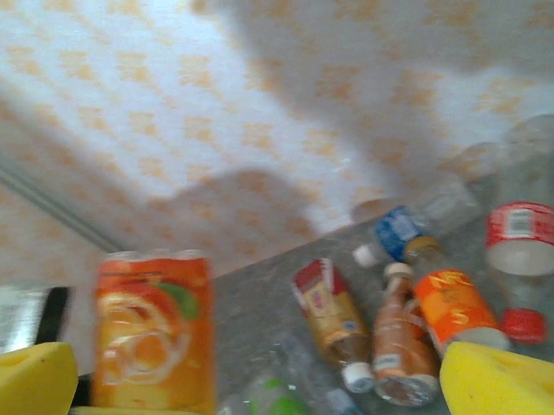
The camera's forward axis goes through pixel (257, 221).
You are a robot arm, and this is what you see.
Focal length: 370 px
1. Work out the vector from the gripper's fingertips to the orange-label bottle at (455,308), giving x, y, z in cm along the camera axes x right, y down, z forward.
(18.4, 4.6, 24.6)
